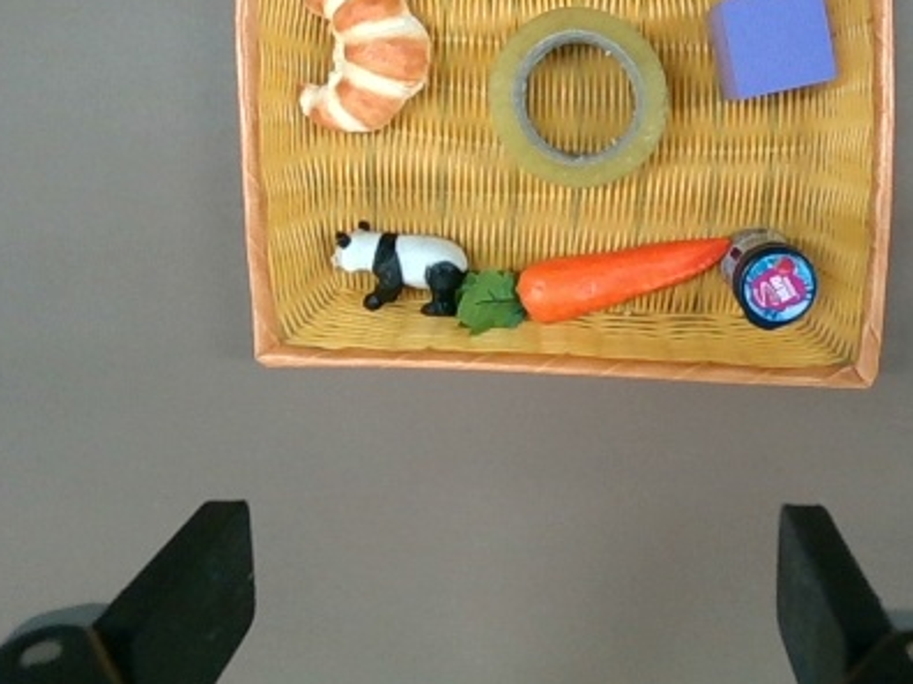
Question: Could you check if the toy panda is to the left or right of the tape in this image?
Answer: left

Question: Down or up in the picture: which way must the toy panda go to end up at the tape?
Answer: up

Question: do the fingertips overshoot the toy panda when the gripper goes 30 cm forward?
Answer: nope

